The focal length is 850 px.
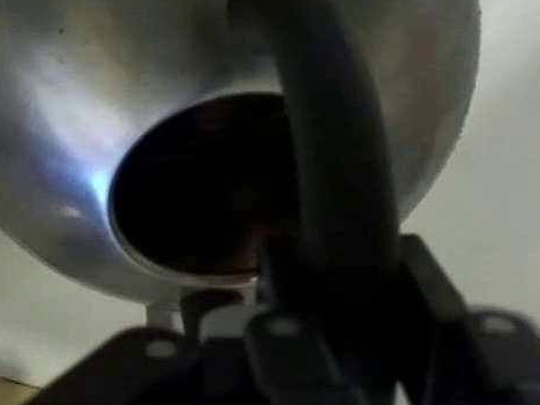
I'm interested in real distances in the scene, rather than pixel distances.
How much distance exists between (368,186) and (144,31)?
0.239 feet

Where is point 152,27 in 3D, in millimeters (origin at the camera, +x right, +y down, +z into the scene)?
(-27, -40, 190)

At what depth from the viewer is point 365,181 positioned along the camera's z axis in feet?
0.477

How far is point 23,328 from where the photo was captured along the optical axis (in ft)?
1.316

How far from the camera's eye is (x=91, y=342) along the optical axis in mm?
421

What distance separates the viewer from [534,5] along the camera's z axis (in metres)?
0.452

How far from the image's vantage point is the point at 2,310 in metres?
0.399

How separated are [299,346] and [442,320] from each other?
2.7cm

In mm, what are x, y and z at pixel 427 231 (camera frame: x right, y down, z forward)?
(90, 17, 502)

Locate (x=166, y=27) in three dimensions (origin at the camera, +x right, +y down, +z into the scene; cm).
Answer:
(-2.4, -4.0, 19.0)

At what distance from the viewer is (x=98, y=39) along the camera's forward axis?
0.625 feet

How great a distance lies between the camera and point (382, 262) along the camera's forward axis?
143 millimetres

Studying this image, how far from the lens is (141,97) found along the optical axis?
0.621 feet

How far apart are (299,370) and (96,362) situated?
1.09 inches

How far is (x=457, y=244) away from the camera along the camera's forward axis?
48.2 cm
